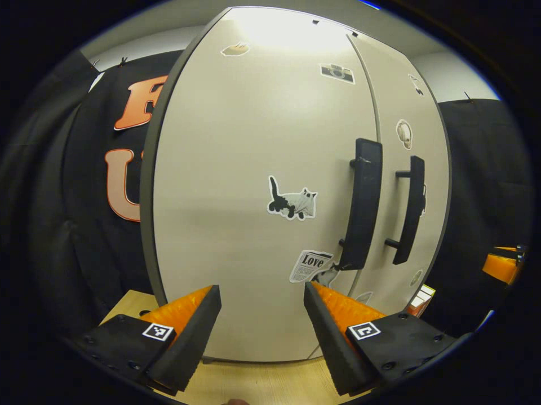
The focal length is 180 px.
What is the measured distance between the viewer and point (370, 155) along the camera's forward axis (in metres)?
0.17

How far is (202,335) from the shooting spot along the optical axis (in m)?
0.08

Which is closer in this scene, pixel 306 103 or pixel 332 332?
pixel 332 332

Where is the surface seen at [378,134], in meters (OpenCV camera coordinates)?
(0.159, -0.114, 0.213)

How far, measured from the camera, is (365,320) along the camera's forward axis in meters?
0.07

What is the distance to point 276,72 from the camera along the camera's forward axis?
17.7 centimetres

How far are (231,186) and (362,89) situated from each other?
0.26 meters

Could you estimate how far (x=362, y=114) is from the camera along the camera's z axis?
205 millimetres

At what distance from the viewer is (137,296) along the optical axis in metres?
0.57

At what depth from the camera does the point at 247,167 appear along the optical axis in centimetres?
19.0

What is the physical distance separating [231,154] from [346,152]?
142mm

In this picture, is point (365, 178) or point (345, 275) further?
point (345, 275)

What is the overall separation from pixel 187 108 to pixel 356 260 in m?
0.28

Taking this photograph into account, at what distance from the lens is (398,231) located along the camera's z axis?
0.24 m

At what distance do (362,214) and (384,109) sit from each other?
19.8 centimetres

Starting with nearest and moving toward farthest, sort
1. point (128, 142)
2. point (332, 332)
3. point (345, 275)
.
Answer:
point (332, 332) → point (345, 275) → point (128, 142)

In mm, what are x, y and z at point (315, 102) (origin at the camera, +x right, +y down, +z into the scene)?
(58, -145, 191)

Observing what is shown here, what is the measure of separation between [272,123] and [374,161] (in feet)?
0.40

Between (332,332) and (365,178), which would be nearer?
(332,332)

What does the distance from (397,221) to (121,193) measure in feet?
2.97

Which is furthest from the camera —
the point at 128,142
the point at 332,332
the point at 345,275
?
the point at 128,142

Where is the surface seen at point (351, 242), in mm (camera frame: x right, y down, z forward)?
(88, 49, 176)

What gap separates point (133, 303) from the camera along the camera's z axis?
0.50 metres
